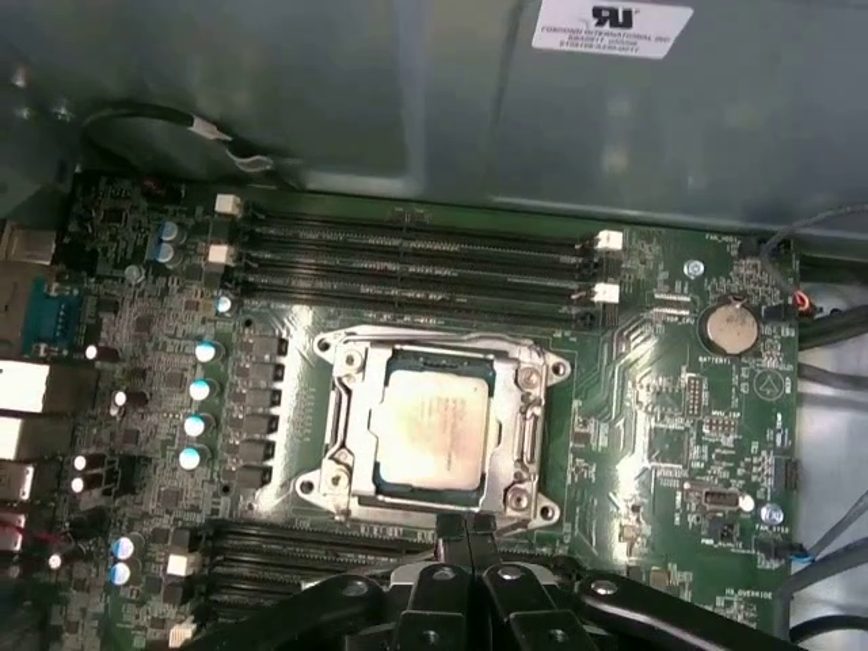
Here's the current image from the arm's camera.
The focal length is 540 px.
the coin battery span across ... 2.4 centimeters.
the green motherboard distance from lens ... 21.3 centimeters.
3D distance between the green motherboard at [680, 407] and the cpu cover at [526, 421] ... 6.3 centimeters.
